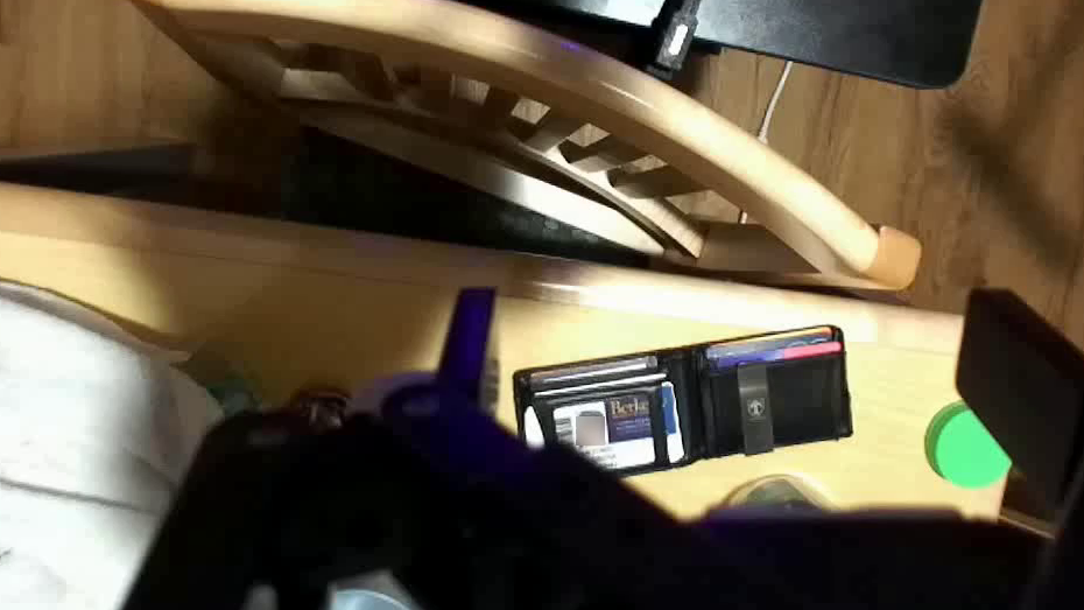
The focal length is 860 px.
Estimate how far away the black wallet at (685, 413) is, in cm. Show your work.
True span ≈ 8.1 cm
Edge pixels: (676, 349), (692, 461)
Span in pixels = √((692 - 676)² + (461 - 349)²) = 113 px
Depth = focal length × true span / span in pixels = 860 × 8.1 / 113 = 61.6 cm
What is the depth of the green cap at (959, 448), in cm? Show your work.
True span ≈ 6.4 cm
Edge pixels: (934, 416), (988, 485)
Span in pixels = √((988 - 934)² + (485 - 416)²) = 88 px
Depth = focal length × true span / span in pixels = 860 × 6.4 / 88 = 62.5 cm
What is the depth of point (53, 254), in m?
0.53
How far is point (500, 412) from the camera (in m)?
0.58
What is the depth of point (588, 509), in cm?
8.8
